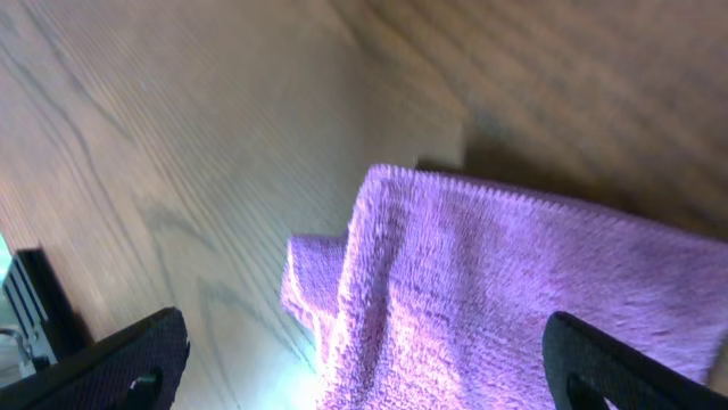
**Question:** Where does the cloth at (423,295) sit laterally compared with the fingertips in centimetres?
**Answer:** 2.6 centimeters to the right

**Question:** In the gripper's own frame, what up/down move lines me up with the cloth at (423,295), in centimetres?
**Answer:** 2.6 centimeters down

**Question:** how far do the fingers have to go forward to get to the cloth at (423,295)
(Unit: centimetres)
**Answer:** 5.0 centimeters

